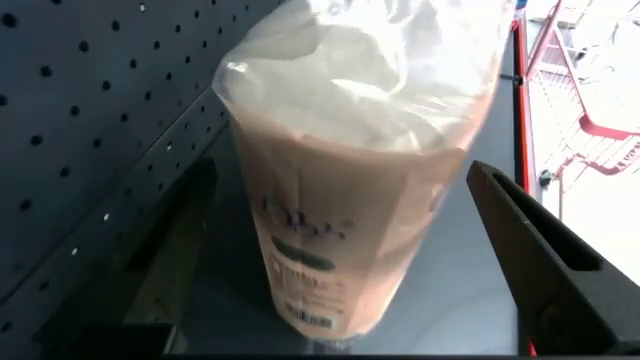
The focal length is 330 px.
### Report the depth value at the spot at x=111, y=129. Reply in plain English.
22.3 cm.

### Say how far the spot at x=462, y=191 is from the spot at x=492, y=127. Reply in plain English.
Straight line: 9.3 cm.

### Report the depth value at the spot at x=17, y=207. Reply in plain English.
I'd estimate 18.2 cm.

### Measure the straight-line distance from the spot at x=62, y=187 to the spot at x=223, y=337. Reply in plain English.
Around 13.9 cm, point to point.

### What's the depth to the spot at x=212, y=292? Reply in plain English.
It's 24.0 cm away.

### If you measured straight from the spot at x=212, y=292 to the spot at x=17, y=207 with a ruler, what would you get? Reply in plain English.
Looks like 12.5 cm.

